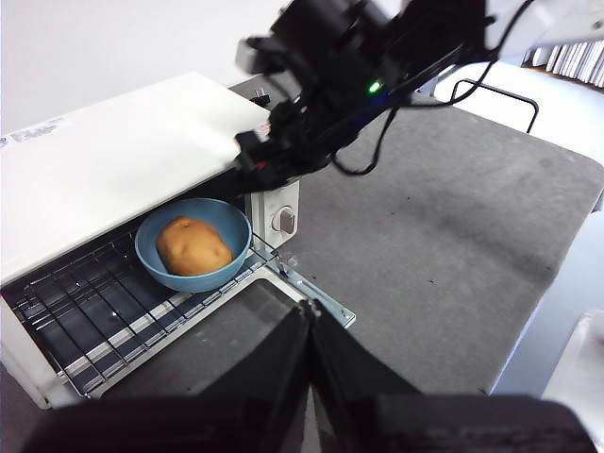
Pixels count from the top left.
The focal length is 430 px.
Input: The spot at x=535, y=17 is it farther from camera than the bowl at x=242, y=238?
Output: No.
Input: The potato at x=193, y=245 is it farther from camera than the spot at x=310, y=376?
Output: Yes.
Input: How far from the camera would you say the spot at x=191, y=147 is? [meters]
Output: About 0.464 meters.
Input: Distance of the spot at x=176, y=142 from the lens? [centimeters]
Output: About 47.0 centimeters.
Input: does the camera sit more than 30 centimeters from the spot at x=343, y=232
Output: Yes.
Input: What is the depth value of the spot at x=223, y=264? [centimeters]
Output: About 47.0 centimeters.
